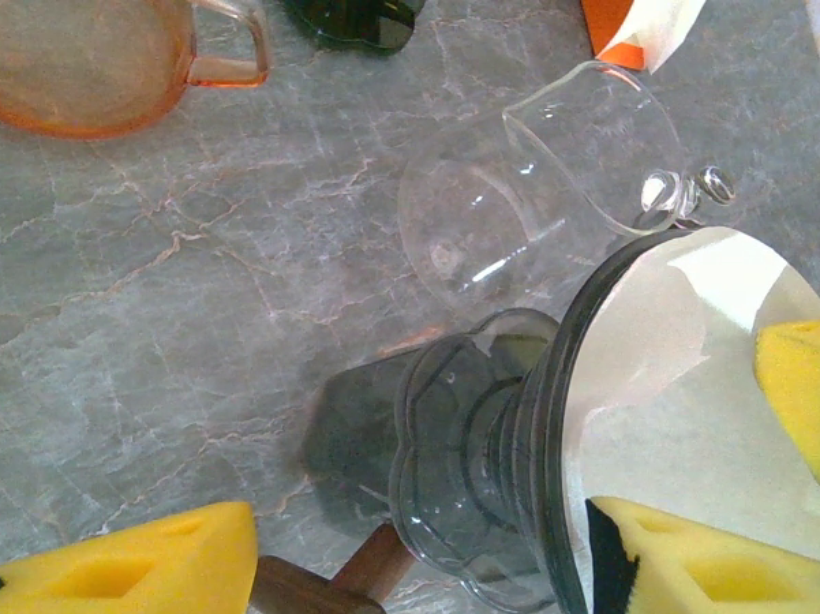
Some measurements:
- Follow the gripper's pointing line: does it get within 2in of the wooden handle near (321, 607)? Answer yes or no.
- no
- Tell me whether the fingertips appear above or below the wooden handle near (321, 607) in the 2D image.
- above
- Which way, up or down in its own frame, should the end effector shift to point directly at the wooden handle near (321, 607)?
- down
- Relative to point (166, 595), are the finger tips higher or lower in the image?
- higher
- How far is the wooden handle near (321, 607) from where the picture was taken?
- 6.1in
